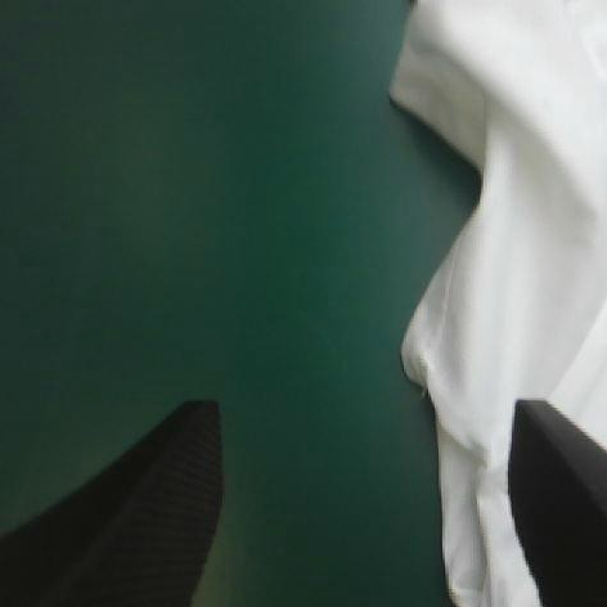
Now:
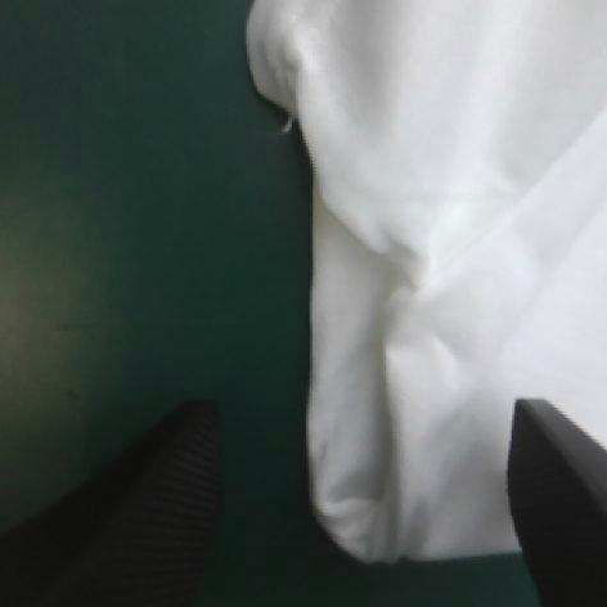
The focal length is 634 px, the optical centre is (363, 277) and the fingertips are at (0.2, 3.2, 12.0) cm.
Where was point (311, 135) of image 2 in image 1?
[434, 397]
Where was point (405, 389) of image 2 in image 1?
[489, 521]
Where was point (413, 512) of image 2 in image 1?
[500, 590]
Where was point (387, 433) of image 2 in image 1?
[483, 547]
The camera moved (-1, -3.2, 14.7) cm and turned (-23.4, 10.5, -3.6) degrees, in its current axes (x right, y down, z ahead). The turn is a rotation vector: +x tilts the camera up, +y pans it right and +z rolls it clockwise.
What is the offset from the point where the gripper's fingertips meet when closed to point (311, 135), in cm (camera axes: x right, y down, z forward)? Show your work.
In image 1: (434, 397)
Lens distortion: small
Corrected for the turn = (434, 397) rotated by (23.4, -10.5, 3.6) degrees = (317, 134)
Parallax in x = 317 − 311 = 6 px, too small to triangulate
Estimated depth ≈ 11.0 cm
Right of the camera = (x − centre x) × depth ÷ focal length = (311 − 363) × 11.0 ÷ 634 = -0.9 cm
Down from the camera = (y − centre y) × depth ÷ focal length = (135 − 277) × 11.0 ÷ 634 = -2.5 cm
Offset = (right, down, depth) − fingertips = (-0.9, -2.5, 11.0) − (0.2, 3.2, 12.0) = (-1.1, -5.7, -1.0) cm
Between the fingers? no
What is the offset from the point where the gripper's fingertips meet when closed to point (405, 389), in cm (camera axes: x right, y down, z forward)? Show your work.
In image 1: (489, 521)
Lens distortion: small
Corrected for the turn = (489, 521) rotated by (23.4, -10.5, 3.6) degrees = (359, 252)
Parallax in y = 252 − 389 = -137 px
Pixels from centre = 252 − 277 = -25 px
Depth = (focal length × move down − pixels from centre × move ahead) ÷ parallax = (634 × (-3.2) − (-25) × 14.7) ÷ (-137) = (-2028.8 − (-367.5)) ÷ (-137) = -1661.3 ÷ (-137) = 12.1 cm
Right of the camera = (x − centre x) × depth ÷ focal length = (405 − 363) × 12.1 ÷ 634 = 0.8 cm
Down from the camera = (y − centre y) × depth ÷ focal length = (389 − 277) × 12.1 ÷ 634 = 2.1 cm
Offset = (right, down, depth) − fingertips = (0.8, 2.1, 12.1) − (0.2, 3.2, 12.0) = (0.6, -1.1, 0.1) cm
Between the fingers? yes
